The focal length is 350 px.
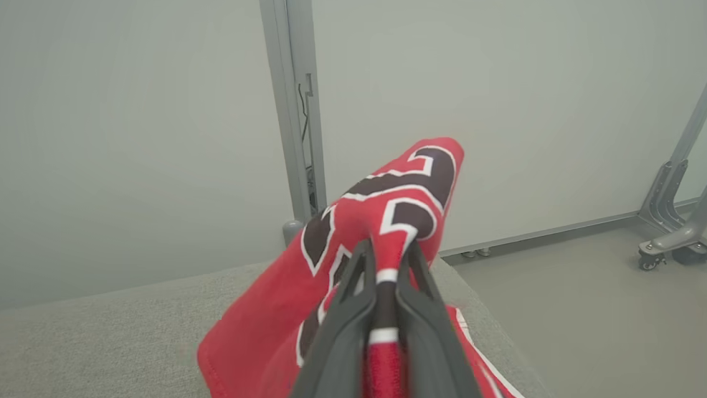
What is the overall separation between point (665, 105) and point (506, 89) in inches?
17.17

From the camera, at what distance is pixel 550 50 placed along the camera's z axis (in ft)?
2.051

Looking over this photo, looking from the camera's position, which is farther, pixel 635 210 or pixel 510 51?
pixel 635 210

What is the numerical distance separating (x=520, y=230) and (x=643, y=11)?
50.7 centimetres

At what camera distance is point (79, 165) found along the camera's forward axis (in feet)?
1.811

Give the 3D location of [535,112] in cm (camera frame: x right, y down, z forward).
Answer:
(36.1, -17.2, 68.7)

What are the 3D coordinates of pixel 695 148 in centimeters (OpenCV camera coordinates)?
(86.3, -13.2, 81.7)

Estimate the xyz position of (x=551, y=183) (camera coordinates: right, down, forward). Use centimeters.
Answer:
(46.3, -3.7, 79.9)

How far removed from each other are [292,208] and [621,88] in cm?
71.8

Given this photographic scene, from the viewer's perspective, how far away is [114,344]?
298 mm

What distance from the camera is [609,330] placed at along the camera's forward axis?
73.9cm

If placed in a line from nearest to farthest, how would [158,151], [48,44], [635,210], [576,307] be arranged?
[48,44]
[158,151]
[576,307]
[635,210]

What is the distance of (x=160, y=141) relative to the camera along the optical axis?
563 mm

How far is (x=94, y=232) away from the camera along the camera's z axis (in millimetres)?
609

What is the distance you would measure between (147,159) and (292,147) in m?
0.219

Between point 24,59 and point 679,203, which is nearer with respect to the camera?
point 24,59

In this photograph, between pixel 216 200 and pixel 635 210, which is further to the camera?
pixel 635 210

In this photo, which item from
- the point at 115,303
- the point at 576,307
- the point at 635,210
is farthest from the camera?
the point at 635,210

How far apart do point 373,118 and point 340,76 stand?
0.091m

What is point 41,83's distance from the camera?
1.614ft

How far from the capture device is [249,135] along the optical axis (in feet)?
1.935

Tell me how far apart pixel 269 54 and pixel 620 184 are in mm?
886

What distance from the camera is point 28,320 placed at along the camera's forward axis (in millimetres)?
337
